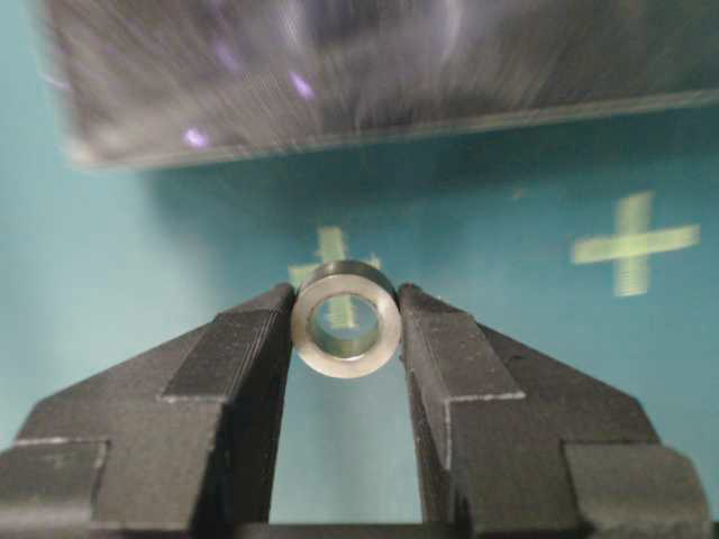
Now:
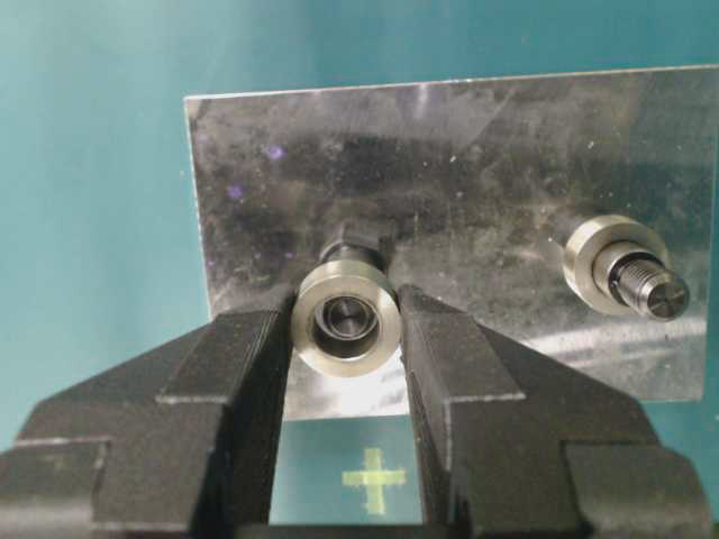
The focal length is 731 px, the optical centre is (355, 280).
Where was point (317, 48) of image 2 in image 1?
out of view
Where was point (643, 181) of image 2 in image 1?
out of view
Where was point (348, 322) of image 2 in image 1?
moved
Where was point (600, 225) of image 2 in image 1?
out of view
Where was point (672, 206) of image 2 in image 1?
out of view
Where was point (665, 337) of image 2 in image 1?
out of view
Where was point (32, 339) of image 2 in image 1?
out of view
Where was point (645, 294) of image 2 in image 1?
out of view
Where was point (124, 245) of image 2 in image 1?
out of view
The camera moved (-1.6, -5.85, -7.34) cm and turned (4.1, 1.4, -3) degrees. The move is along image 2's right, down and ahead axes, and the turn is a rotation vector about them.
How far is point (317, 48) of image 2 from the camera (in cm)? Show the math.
Same point in image 1: out of view, so can't triangulate
Depth by eye ~ 22.2 cm
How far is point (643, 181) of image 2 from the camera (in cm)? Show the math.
Same point in image 1: out of view, so can't triangulate
Depth by eye ~ 20.7 cm
